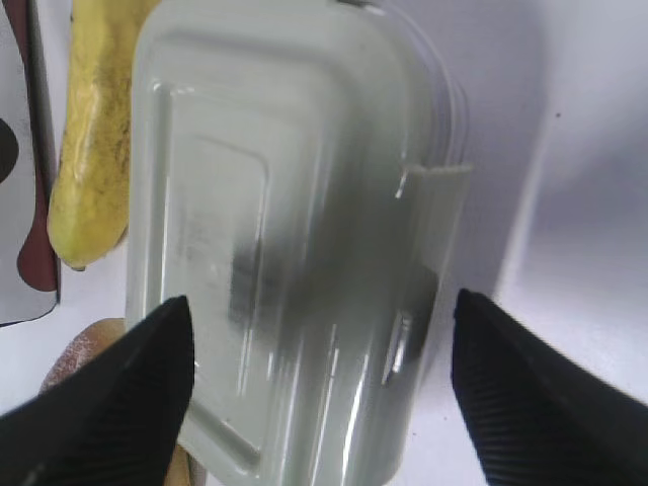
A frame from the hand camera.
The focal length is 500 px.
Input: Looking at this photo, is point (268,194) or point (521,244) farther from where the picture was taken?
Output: Point (521,244)
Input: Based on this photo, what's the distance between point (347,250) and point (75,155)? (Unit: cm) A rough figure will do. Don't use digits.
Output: Seventeen centimetres
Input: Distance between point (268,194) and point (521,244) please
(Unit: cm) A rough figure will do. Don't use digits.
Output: Seven centimetres
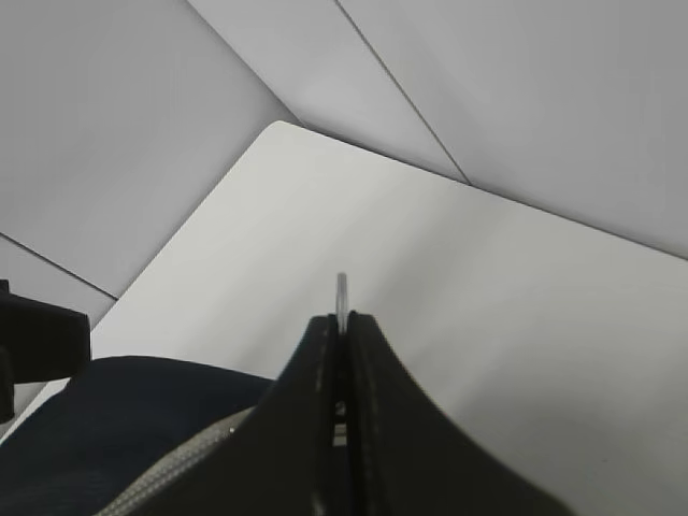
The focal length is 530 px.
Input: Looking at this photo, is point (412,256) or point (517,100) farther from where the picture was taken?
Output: Point (412,256)
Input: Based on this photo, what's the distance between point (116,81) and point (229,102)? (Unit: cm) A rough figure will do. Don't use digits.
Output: Fifteen centimetres
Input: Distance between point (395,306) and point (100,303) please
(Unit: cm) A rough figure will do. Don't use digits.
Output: Fifty-two centimetres
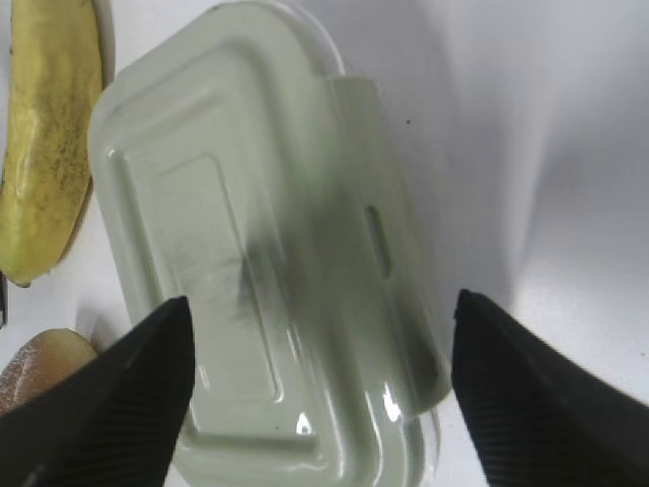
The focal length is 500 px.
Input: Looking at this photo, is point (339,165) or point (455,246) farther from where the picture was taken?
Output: Point (455,246)
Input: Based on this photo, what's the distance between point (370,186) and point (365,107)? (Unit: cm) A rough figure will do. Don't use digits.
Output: Two centimetres
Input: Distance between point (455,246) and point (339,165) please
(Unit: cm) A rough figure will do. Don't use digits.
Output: Six centimetres
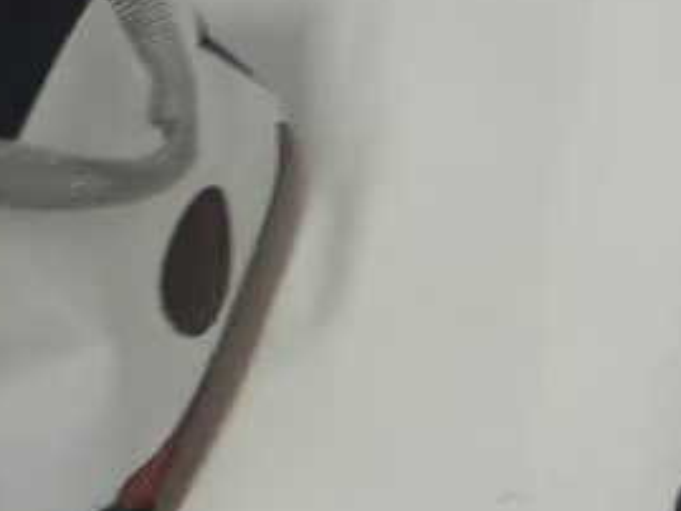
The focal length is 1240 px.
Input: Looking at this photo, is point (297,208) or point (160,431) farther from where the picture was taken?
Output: Point (297,208)
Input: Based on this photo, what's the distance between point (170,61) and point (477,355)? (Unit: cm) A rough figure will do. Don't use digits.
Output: Thirteen centimetres
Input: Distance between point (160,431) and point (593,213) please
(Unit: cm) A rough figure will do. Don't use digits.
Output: Sixteen centimetres
